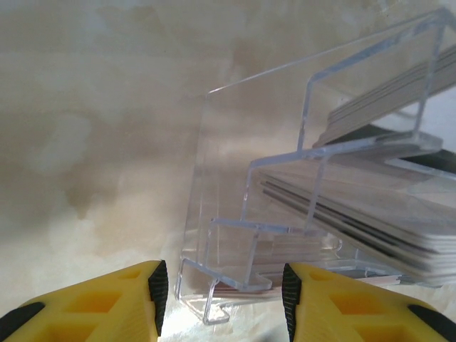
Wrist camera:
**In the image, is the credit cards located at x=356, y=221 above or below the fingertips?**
Above.

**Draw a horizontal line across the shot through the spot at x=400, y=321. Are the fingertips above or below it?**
Above.

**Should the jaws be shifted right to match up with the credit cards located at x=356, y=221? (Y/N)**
Y.

